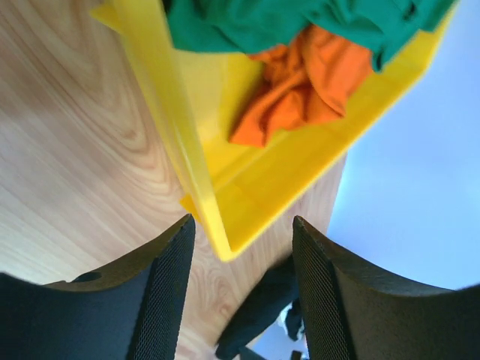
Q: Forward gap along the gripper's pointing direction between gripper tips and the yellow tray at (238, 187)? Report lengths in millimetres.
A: 101mm.
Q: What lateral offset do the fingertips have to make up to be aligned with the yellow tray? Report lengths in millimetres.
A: Left by 5mm.
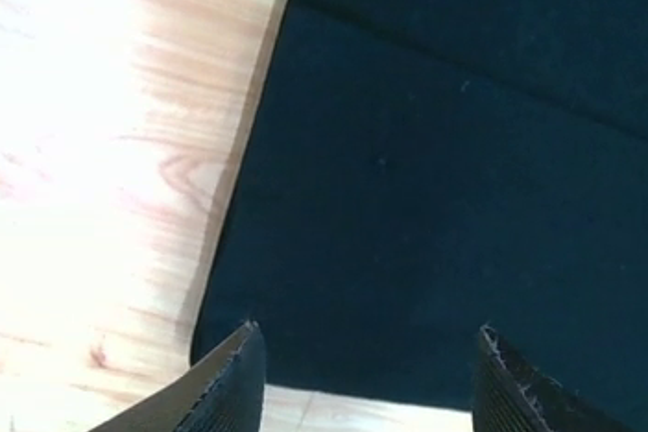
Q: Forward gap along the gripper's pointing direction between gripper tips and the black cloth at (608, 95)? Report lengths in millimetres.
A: 160mm.
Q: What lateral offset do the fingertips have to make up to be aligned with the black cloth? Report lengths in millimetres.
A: Right by 98mm.
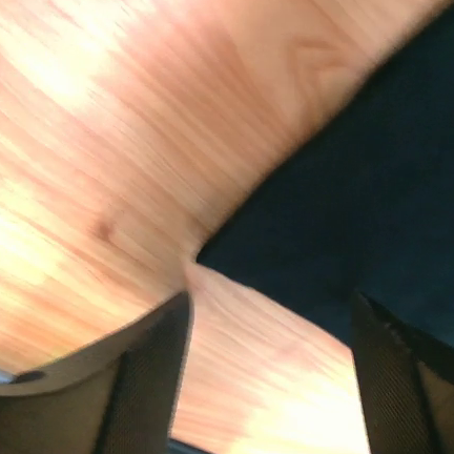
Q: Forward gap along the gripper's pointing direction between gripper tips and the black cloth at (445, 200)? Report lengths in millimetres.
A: 17mm.
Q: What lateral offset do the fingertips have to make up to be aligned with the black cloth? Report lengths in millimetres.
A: Right by 58mm.
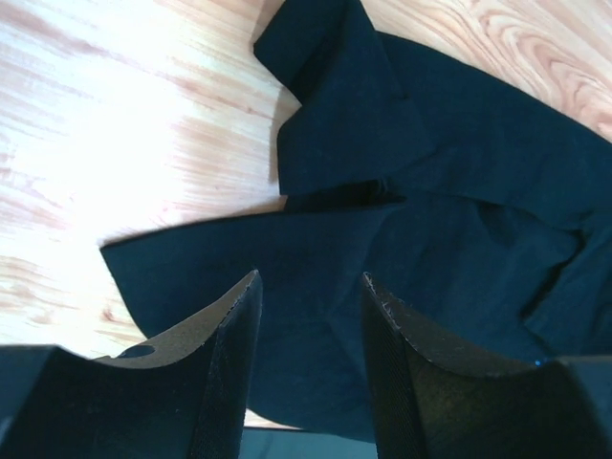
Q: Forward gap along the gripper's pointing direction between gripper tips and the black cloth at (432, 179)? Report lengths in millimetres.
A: 141mm.
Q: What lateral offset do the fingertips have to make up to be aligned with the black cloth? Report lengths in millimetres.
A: Right by 95mm.
